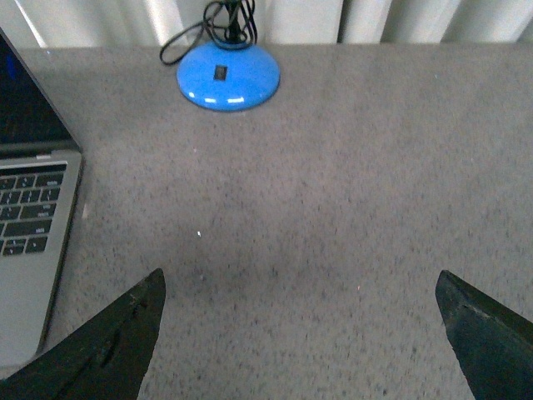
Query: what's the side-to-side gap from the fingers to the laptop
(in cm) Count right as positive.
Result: -25.3
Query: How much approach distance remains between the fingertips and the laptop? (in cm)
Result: 25.6
